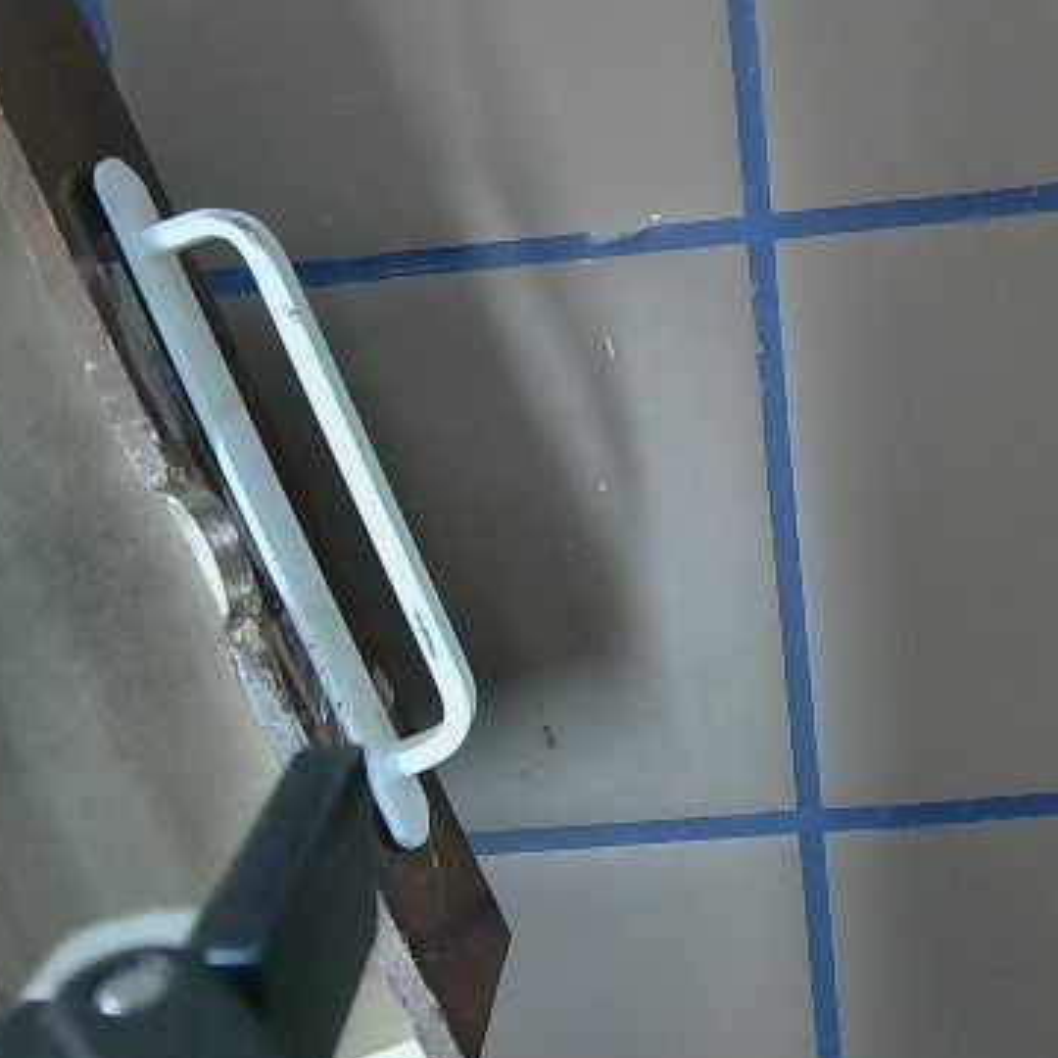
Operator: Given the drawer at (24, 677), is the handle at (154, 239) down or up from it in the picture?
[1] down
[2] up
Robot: [2] up
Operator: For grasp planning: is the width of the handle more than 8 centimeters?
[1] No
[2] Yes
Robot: [1] No
